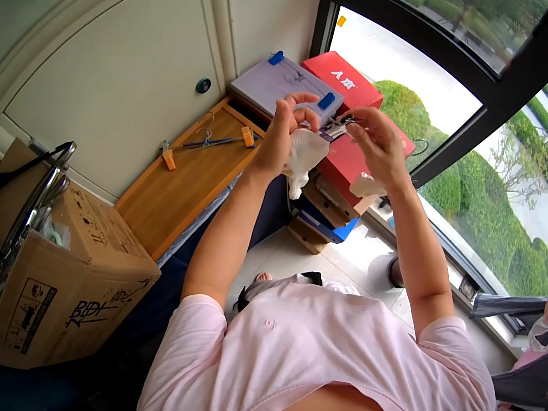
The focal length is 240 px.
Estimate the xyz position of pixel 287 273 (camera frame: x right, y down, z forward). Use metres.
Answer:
(0.073, 0.384, 1.317)

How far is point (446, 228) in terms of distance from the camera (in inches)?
46.17

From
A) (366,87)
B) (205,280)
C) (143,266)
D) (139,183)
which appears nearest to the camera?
(205,280)

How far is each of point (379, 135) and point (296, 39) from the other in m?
0.717

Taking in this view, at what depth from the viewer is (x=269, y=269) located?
1306mm

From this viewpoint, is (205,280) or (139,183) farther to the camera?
(139,183)

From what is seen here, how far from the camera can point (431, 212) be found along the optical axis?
3.932 feet

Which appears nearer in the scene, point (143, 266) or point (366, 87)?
point (143, 266)

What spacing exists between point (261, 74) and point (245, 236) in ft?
1.761

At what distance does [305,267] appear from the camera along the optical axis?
1305 millimetres

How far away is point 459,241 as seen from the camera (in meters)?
1.140

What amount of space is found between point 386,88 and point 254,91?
372.3 centimetres

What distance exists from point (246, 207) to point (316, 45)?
846mm

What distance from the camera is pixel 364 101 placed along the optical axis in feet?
2.320

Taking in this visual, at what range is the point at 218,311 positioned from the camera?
28.8 cm

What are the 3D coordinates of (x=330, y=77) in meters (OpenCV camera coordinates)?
(0.196, -0.447, 0.737)

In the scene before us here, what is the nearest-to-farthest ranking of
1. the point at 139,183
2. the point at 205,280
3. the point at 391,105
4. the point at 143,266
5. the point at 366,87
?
1. the point at 205,280
2. the point at 143,266
3. the point at 139,183
4. the point at 366,87
5. the point at 391,105

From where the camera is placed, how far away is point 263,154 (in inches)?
12.04

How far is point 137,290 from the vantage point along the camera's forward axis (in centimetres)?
46.8

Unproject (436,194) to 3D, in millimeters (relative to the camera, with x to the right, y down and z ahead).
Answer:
(3110, -180, 3836)

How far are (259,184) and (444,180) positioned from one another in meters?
4.858

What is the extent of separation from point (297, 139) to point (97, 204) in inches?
18.76
